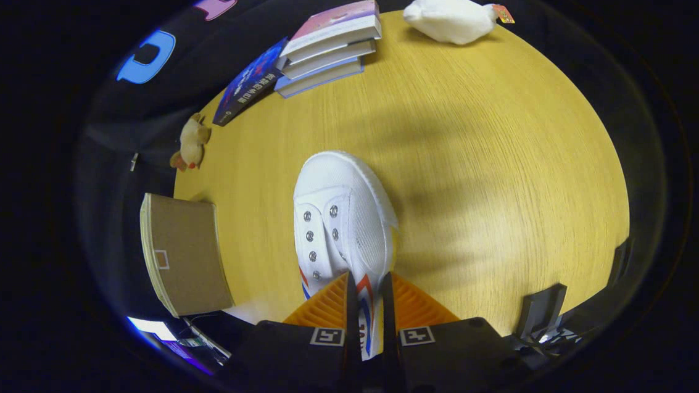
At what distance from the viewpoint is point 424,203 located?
204mm

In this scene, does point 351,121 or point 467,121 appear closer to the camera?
point 467,121

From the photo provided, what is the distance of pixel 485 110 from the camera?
0.597 feet

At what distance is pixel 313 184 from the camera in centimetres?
15.2

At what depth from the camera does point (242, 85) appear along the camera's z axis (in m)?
0.35

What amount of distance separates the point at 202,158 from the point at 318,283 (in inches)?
22.48

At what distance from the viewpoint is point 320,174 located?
0.15 m

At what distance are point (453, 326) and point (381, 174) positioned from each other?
0.19m

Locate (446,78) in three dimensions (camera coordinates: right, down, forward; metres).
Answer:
(0.128, -0.187, 0.208)

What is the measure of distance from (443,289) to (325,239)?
0.14 metres

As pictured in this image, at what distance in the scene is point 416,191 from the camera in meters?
0.21

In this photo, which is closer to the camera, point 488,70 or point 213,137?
point 488,70

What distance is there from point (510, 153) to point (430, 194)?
109 mm

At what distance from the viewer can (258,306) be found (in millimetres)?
304

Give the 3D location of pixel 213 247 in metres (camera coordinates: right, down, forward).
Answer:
(-0.303, 0.125, 0.360)

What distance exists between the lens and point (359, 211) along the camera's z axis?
0.13 m

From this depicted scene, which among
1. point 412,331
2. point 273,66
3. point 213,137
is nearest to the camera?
point 412,331

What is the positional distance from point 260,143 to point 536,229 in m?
0.45

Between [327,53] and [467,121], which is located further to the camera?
[327,53]

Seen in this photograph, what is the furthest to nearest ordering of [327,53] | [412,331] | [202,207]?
[202,207], [327,53], [412,331]

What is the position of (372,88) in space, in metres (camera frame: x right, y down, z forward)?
(0.029, -0.182, 0.257)

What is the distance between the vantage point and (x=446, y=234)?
18.8cm

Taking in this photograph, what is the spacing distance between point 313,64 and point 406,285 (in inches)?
14.32
